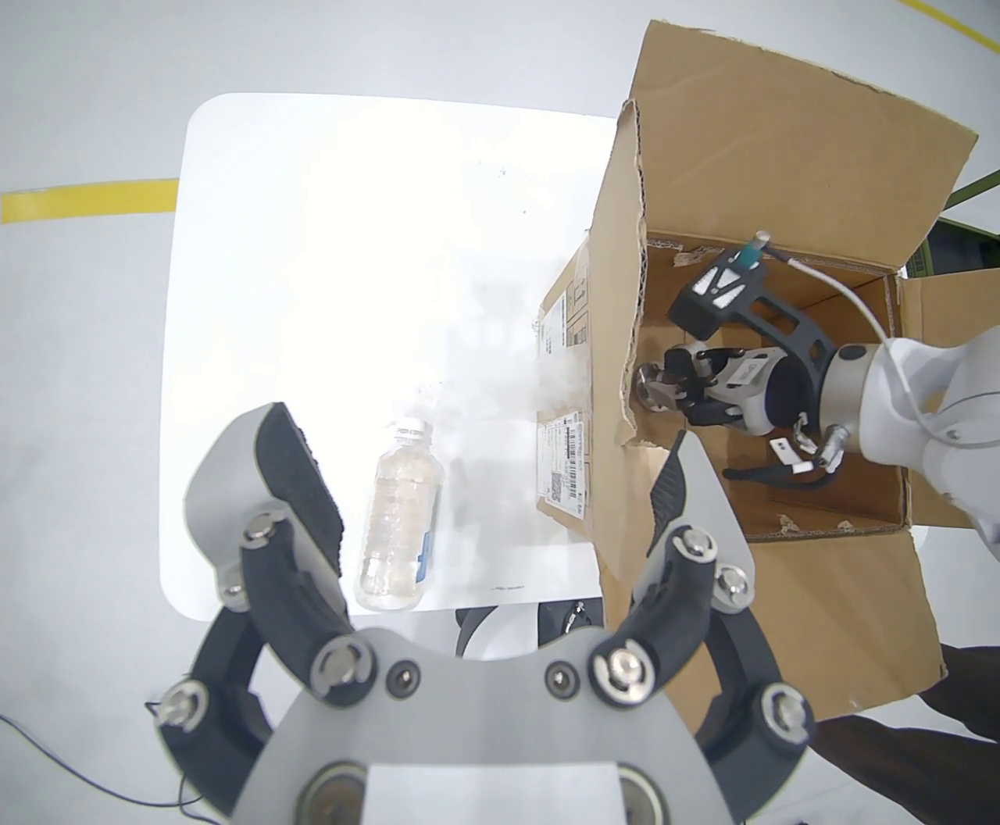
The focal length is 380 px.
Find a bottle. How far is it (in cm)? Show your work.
Location: (398, 519)
Edge pixels: (387, 610), (417, 419)
Apparent span = √((417 − 387)² + (610 − 419)²) = 193 px
True span ≈ 18.5 cm
Distance = focal length × true span ÷ apparent span = 380 × 18.5 ÷ 193 = 36.4 cm
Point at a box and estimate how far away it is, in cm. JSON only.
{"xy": [781, 141], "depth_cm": 24.3}
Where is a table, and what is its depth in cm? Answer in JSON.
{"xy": [312, 234], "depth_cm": 41.2}
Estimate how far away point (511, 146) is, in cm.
45.4
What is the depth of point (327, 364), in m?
0.40
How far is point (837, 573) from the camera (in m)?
0.27
